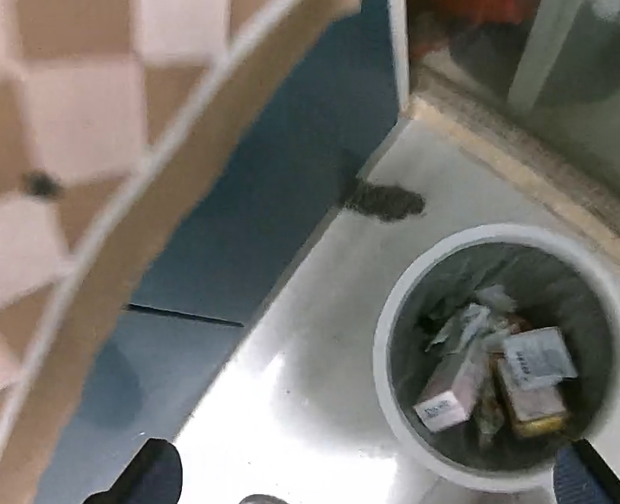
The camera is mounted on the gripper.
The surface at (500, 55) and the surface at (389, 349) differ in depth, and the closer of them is the surface at (389, 349).
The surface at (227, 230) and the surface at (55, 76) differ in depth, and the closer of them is the surface at (55, 76).
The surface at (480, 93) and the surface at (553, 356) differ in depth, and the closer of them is the surface at (553, 356).
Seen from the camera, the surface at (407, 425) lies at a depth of 40.4 cm.
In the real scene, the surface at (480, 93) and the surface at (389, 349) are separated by 46.3 cm, point to point.
